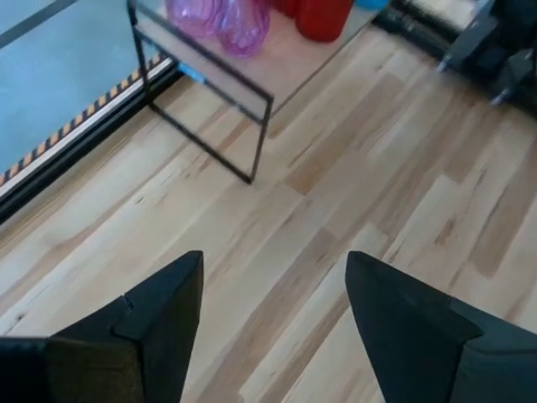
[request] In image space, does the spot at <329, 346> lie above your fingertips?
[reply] no
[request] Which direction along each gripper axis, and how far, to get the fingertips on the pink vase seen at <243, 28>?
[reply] 16 millimetres left; 100 millimetres up; 327 millimetres forward
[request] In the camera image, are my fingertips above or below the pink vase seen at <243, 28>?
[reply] below
